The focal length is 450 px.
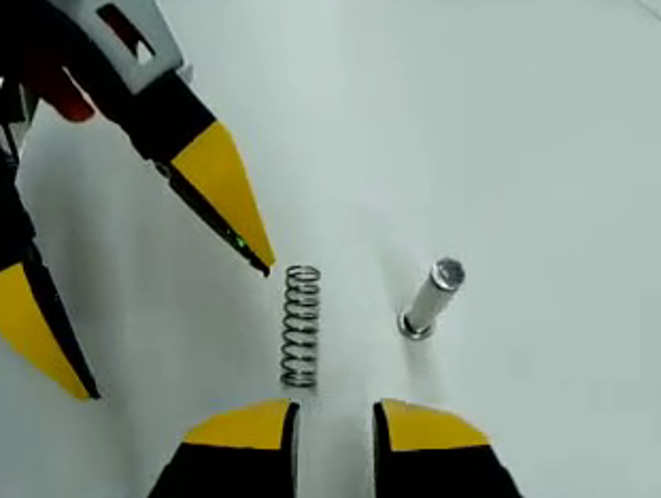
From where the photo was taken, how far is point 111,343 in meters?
0.19

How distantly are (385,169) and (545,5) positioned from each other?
251 mm

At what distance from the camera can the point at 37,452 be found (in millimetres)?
162

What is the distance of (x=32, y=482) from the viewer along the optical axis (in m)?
0.15

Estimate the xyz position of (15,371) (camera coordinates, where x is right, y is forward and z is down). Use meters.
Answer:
(-0.156, 0.179, 0.067)

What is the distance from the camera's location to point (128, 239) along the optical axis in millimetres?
214

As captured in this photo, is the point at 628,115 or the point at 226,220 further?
the point at 628,115

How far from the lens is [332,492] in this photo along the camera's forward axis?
165mm

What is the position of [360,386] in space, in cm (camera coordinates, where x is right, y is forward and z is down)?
(1.2, 18.6, 5.9)

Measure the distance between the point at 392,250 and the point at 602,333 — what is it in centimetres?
11.8

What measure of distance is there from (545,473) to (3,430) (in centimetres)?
25.3

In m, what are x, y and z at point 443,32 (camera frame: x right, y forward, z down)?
(0.084, 0.295, -0.157)

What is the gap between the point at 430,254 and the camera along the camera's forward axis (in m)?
0.21

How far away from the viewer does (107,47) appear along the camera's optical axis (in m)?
0.12

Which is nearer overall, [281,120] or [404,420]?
[404,420]

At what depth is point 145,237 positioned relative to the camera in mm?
215

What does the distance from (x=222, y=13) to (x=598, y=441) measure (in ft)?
1.20

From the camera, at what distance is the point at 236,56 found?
278 mm

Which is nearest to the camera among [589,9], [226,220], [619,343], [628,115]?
[226,220]

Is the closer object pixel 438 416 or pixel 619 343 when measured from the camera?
pixel 438 416

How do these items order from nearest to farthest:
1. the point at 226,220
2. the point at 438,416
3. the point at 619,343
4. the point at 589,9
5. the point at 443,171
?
the point at 438,416
the point at 226,220
the point at 619,343
the point at 443,171
the point at 589,9

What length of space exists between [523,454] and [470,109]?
19.9cm

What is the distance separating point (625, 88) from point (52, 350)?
0.39m
